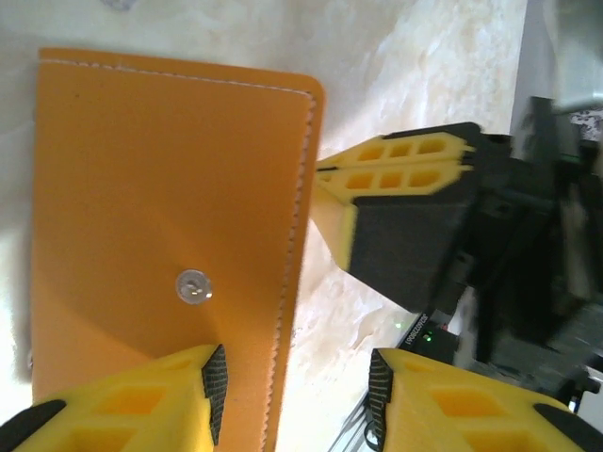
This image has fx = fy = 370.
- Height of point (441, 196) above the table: 86 millimeters.
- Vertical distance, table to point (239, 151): 62 millimeters.
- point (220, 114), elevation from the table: 58 millimeters.
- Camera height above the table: 126 millimeters.
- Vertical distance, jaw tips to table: 77 millimeters.
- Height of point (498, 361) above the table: 112 millimeters.
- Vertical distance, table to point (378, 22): 0 millimeters.
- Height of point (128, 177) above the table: 40 millimeters.
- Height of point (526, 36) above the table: 0 millimeters.
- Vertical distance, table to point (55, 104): 18 millimeters.
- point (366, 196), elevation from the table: 62 millimeters.
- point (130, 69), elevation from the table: 37 millimeters.
